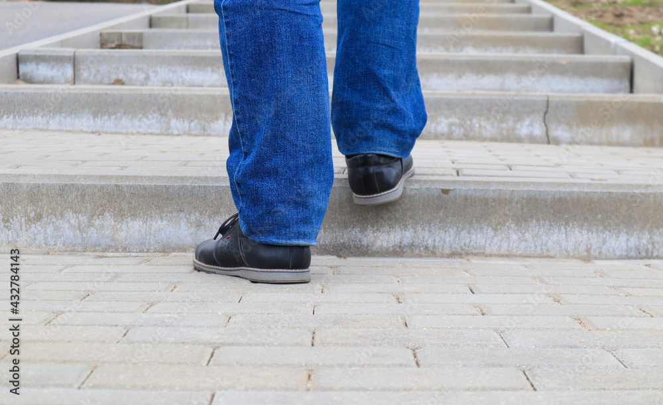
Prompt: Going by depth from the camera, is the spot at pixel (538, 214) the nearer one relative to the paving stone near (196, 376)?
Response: no

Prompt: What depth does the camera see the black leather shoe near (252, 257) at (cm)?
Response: 129.9 cm

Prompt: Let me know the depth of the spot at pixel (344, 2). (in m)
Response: 1.461 m

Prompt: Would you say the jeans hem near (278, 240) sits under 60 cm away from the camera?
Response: no

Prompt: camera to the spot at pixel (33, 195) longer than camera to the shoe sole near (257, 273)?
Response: yes

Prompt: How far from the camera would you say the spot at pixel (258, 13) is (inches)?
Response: 47.1 in

